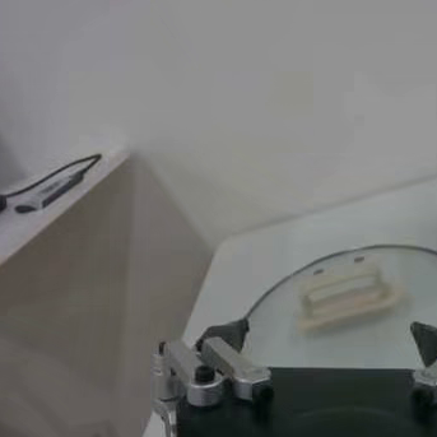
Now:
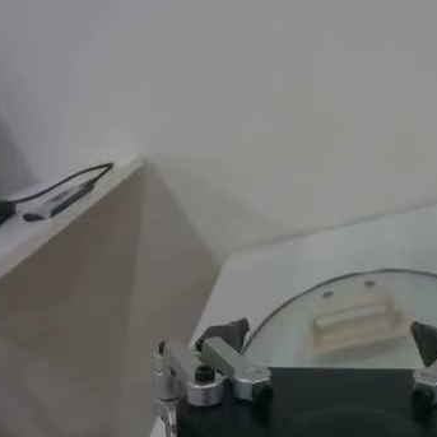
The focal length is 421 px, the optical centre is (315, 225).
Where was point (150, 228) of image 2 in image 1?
[142, 218]
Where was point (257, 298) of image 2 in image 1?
[250, 280]
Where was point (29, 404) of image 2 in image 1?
[31, 399]
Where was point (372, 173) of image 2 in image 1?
[358, 154]
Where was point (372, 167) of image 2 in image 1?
[358, 148]
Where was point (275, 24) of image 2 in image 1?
[256, 9]
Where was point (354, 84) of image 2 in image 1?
[337, 66]
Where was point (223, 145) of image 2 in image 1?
[210, 132]
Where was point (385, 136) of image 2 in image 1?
[369, 117]
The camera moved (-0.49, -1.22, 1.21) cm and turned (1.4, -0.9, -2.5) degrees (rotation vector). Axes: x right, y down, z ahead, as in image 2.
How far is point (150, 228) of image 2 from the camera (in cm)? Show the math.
Same point in image 1: (142, 218)
Lens distortion: small
With the camera's turn undone = (142, 218) rotated by (-1.4, 0.9, 2.5) degrees = (150, 221)
Disparity in y = 221 - 228 = -7 px, too small to triangulate
Estimated depth: about 72.4 cm
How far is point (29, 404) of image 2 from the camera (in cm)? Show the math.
Same point in image 1: (31, 399)
Lens distortion: small
With the camera's turn undone = (31, 399) rotated by (-1.4, 0.9, 2.5) degrees = (30, 397)
Disparity in y = 397 - 404 = -7 px, too small to triangulate
Estimated depth: about 93.8 cm
